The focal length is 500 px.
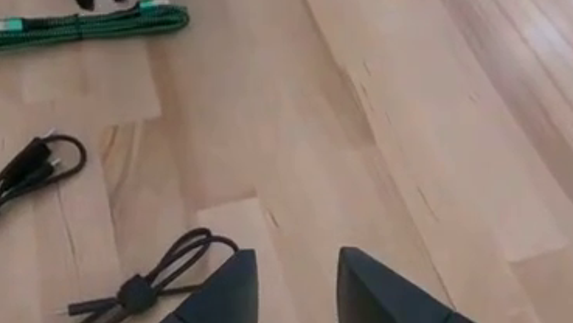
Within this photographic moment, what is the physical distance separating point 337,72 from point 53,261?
0.241m

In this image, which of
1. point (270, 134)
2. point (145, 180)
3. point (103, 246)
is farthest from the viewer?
point (270, 134)

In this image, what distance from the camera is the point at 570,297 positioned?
31.4cm

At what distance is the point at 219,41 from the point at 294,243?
17.7 centimetres

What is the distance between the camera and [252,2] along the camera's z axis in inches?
16.71

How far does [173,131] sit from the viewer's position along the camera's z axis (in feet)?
1.139

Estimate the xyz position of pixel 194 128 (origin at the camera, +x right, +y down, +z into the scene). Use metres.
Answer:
(-0.064, -0.023, 0.351)

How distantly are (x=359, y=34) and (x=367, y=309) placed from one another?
0.357 m

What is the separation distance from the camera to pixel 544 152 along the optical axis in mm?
372

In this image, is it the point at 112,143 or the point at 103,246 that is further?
the point at 112,143

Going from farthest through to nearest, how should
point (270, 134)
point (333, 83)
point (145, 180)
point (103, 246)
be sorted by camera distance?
point (333, 83), point (270, 134), point (145, 180), point (103, 246)

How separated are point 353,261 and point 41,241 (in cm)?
25.6

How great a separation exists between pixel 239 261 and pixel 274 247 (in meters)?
0.217

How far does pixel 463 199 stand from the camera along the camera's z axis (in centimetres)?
34.3

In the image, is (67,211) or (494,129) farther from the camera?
(494,129)

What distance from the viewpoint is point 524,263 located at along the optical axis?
1.058 ft

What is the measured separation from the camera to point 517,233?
334mm

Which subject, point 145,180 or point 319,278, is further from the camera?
point 145,180

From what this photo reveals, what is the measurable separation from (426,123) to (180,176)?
180 mm

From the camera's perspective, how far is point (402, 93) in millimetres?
388

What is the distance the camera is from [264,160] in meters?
0.343

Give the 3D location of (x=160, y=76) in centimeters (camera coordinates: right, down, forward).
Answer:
(-9.4, -6.2, 37.2)

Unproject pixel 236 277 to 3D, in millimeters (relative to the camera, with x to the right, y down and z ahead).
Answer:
(-9, 20, 87)
